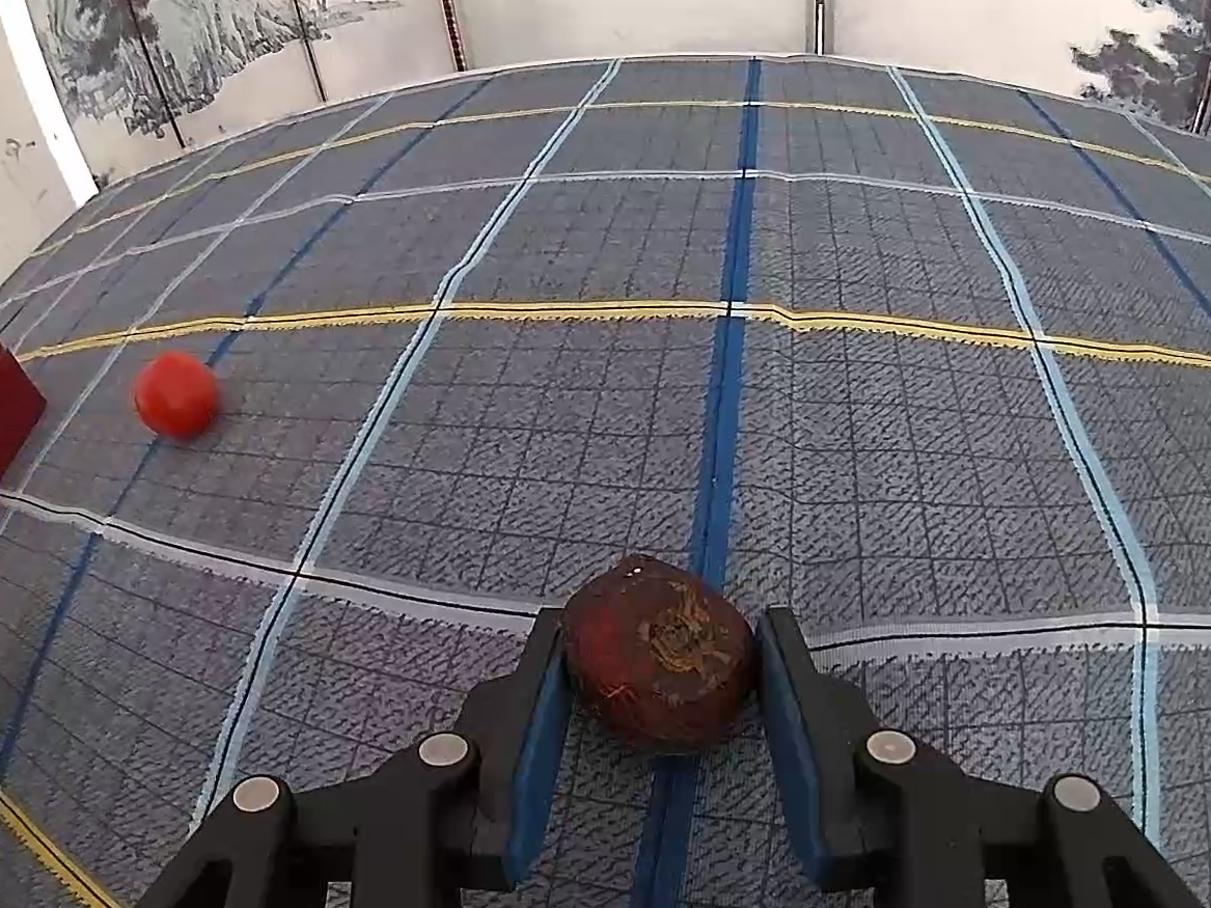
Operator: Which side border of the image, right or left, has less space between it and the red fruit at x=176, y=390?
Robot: left
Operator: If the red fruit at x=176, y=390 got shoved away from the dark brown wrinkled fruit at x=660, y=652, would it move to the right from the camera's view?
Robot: no
